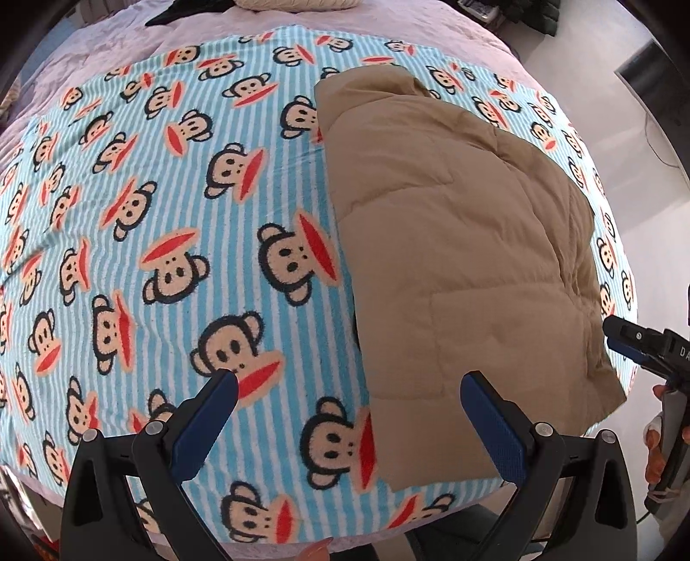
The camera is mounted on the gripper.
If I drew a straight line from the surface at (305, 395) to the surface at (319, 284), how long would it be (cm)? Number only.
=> 9.7
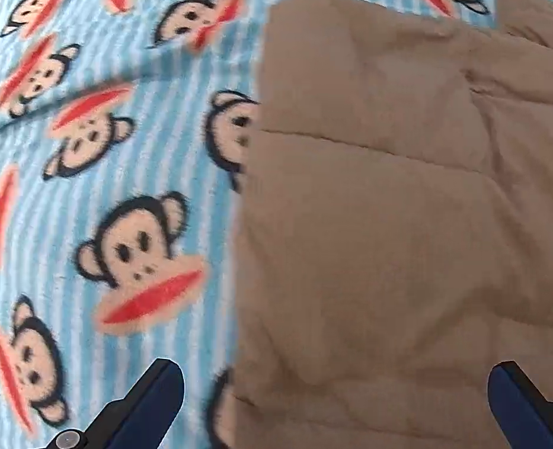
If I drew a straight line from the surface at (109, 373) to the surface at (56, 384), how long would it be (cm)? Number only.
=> 4.0
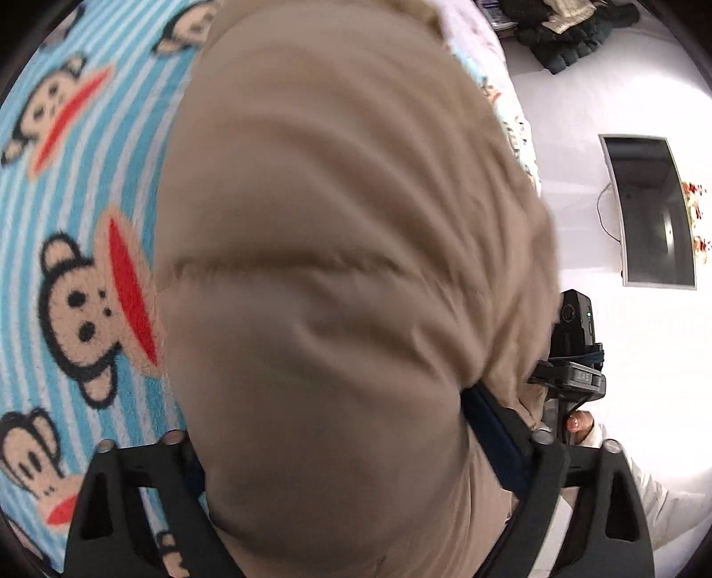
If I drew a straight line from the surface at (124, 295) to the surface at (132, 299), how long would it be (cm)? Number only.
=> 0.5
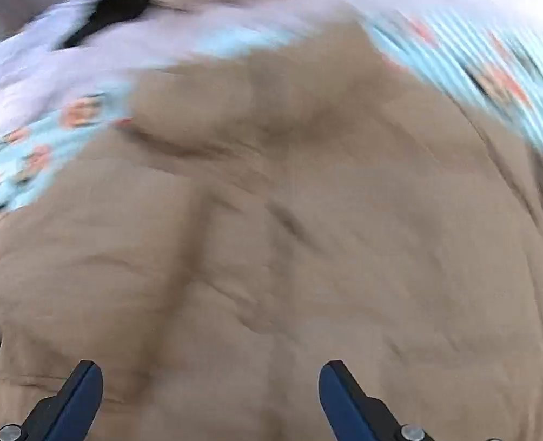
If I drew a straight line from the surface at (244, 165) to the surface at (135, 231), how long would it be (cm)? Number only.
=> 9.3
